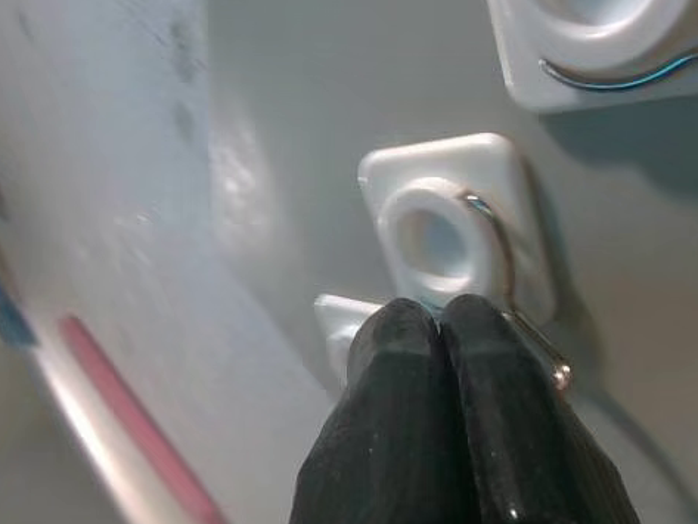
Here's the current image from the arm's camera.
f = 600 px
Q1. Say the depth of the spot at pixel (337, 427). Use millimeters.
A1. The spot at pixel (337, 427) sits about 65 mm away.

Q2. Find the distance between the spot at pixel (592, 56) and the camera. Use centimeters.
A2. Roughly 8.1 cm.

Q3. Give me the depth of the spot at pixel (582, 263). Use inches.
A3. I'd say 4.3 in.

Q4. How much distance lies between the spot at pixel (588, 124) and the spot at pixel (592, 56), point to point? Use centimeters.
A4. They're about 1.7 cm apart.

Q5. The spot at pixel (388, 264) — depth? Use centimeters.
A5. Roughly 14.8 cm.

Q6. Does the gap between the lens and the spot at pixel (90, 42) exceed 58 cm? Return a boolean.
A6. False

